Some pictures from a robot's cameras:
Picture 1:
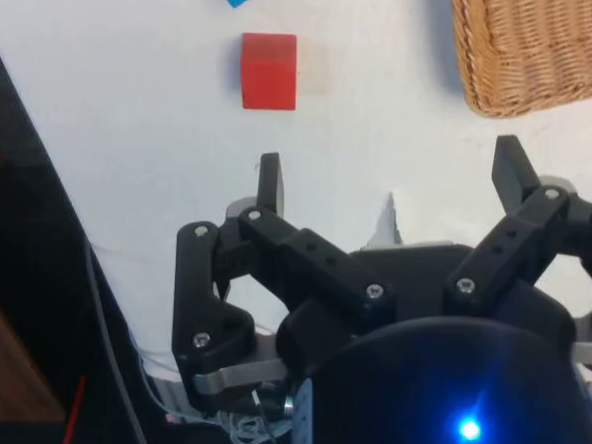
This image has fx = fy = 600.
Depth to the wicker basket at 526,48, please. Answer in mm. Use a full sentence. The camera's distance to the wicker basket at 526,48 comes out to 557 mm.
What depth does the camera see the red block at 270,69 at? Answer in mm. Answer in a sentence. The scene depth at the red block at 270,69 is 533 mm.
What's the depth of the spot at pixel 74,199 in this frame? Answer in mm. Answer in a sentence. Seen from the camera, the spot at pixel 74,199 lies at a depth of 708 mm.
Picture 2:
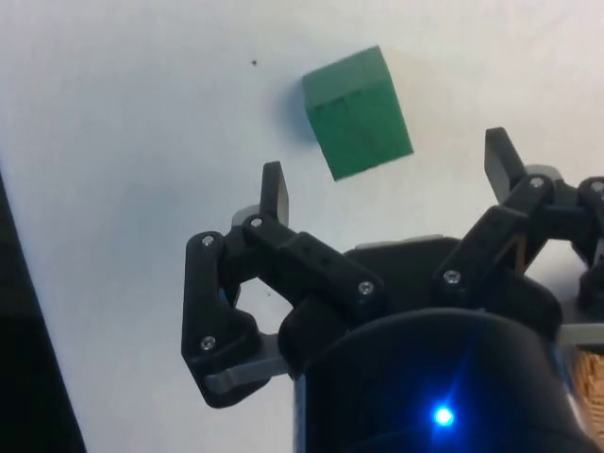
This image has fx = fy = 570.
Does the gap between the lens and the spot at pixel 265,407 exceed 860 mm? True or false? false
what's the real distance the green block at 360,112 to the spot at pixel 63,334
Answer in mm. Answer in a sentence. Between the green block at 360,112 and the spot at pixel 63,334, the distance is 318 mm.
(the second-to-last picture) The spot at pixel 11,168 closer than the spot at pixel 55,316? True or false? false
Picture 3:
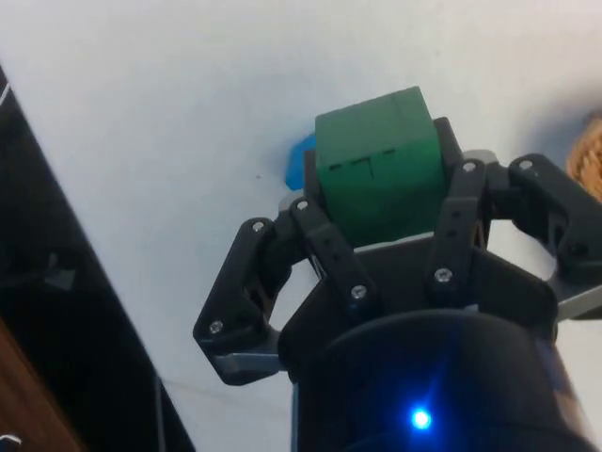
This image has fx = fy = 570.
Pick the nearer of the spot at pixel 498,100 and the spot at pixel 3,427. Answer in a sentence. Between the spot at pixel 498,100 and the spot at pixel 3,427, the one closer to the camera is the spot at pixel 498,100.
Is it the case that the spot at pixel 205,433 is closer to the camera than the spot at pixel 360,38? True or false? false
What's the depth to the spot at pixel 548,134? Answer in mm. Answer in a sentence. In this image, the depth of the spot at pixel 548,134 is roughly 425 mm.
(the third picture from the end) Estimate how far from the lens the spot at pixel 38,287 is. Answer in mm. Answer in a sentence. The spot at pixel 38,287 appears at a camera distance of 1443 mm.
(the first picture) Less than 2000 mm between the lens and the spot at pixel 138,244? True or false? true
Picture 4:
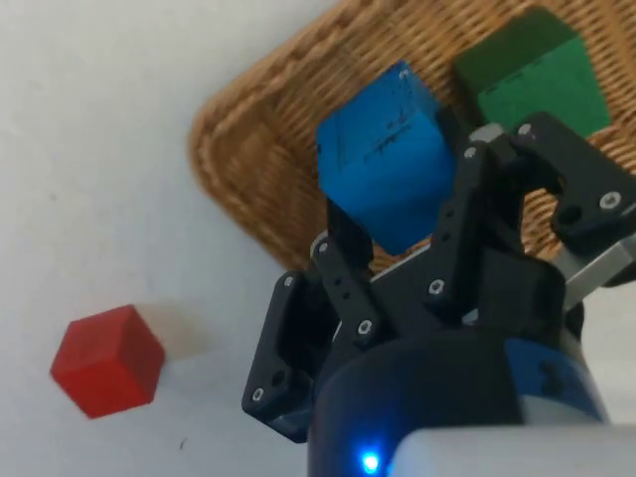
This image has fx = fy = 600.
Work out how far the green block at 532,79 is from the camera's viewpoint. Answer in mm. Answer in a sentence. The distance between the lens and the green block at 532,79 is 265 mm.
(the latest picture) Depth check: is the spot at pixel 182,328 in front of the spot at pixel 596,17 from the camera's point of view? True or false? false
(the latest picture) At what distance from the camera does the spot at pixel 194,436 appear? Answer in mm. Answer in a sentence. The spot at pixel 194,436 appears at a camera distance of 509 mm.
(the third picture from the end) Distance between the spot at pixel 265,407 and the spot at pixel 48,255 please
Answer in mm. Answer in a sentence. A straight line from the spot at pixel 265,407 to the spot at pixel 48,255 would be 237 mm long.
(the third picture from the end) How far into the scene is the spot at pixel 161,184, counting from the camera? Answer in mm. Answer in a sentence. The scene depth at the spot at pixel 161,184 is 394 mm.
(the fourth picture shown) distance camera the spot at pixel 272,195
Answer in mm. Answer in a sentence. The distance from the camera to the spot at pixel 272,195 is 322 mm.
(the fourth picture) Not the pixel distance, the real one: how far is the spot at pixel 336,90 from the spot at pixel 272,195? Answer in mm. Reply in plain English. Straight-line distance, the spot at pixel 336,90 to the spot at pixel 272,195: 65 mm.
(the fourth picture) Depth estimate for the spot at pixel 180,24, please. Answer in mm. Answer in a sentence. The distance between the lens and the spot at pixel 180,24 is 314 mm.
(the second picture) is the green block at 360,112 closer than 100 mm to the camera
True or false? false
